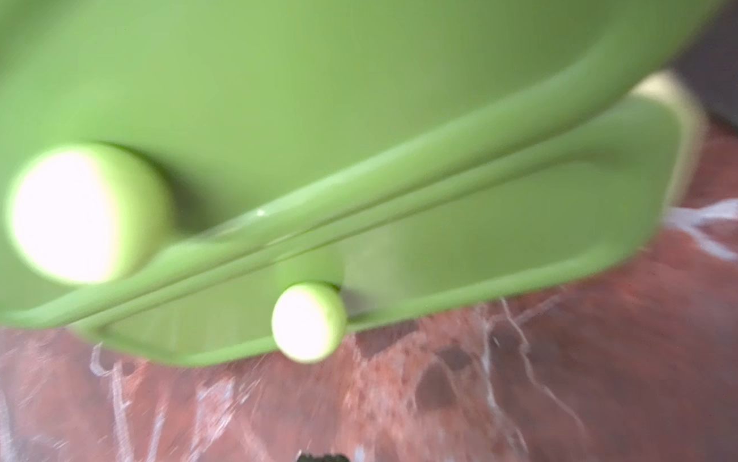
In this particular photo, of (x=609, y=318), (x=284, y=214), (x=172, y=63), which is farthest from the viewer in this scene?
(x=609, y=318)

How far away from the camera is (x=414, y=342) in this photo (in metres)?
0.15

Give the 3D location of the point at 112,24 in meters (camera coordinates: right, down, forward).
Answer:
(-0.033, -0.025, 0.047)

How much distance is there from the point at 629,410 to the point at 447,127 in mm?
100

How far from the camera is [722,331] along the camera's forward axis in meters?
0.12

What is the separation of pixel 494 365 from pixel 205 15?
0.420ft

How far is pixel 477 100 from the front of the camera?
65 mm

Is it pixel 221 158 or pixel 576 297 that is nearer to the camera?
pixel 221 158

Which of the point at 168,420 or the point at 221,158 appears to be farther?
the point at 168,420

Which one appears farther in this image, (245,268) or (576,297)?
(576,297)

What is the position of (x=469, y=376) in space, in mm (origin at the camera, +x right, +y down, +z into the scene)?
(34, 48, 137)

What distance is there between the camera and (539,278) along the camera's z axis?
12.8cm

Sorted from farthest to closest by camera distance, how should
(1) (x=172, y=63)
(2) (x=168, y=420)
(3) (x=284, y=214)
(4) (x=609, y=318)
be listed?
(2) (x=168, y=420)
(4) (x=609, y=318)
(3) (x=284, y=214)
(1) (x=172, y=63)

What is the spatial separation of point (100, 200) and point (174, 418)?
17.2 cm

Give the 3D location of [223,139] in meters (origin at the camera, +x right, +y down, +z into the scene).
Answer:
(-0.025, -0.014, 0.063)

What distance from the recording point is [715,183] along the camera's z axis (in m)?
0.14

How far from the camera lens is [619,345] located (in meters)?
0.12

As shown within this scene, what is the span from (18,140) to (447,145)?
0.236 ft

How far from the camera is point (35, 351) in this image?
0.28 m

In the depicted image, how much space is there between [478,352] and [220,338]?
101mm

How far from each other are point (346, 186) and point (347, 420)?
105mm

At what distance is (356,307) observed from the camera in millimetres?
139

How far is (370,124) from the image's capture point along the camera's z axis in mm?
65
